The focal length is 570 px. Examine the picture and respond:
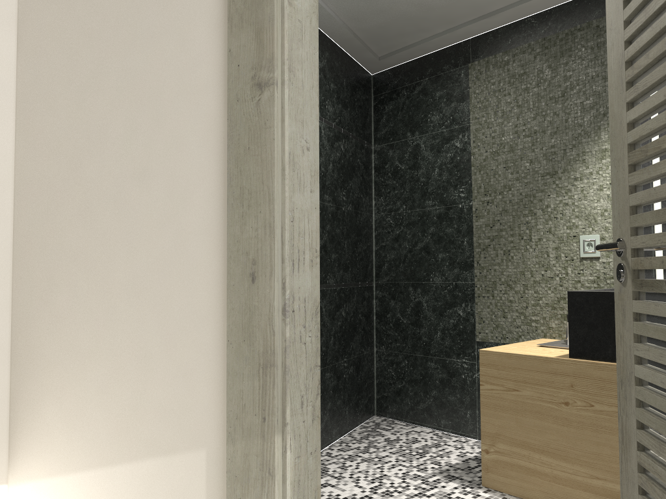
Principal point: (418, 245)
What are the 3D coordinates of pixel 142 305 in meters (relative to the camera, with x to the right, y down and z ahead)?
(-0.72, 0.16, 1.48)

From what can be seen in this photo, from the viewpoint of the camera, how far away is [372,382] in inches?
180

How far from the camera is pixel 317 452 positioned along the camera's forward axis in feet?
4.49

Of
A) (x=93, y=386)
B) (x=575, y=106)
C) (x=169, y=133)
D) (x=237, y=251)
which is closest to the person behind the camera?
(x=237, y=251)

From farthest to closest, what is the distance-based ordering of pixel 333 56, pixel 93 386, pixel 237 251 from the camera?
pixel 333 56, pixel 93 386, pixel 237 251

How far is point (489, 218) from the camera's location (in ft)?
12.6

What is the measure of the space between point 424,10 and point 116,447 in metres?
3.07

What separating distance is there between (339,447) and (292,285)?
2782mm

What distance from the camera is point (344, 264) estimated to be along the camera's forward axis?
4104 millimetres

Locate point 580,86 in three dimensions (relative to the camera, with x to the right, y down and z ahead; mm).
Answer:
(974, -955, 3407)

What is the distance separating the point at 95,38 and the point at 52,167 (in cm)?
40

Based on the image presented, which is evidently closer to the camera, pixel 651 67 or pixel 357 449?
pixel 651 67

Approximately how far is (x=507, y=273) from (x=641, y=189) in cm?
204

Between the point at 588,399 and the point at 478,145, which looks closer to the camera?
the point at 588,399

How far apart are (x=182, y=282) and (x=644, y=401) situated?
1.34 metres

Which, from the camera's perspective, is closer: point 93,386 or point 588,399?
point 93,386

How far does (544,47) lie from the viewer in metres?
3.58

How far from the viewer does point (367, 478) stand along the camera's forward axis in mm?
3185

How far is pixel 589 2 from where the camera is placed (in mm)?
3382

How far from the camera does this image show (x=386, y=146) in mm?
4588

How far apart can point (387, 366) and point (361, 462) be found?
1.13 metres

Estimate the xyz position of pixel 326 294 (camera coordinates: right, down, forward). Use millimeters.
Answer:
(-618, 327, 3813)

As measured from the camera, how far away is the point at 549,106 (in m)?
3.55
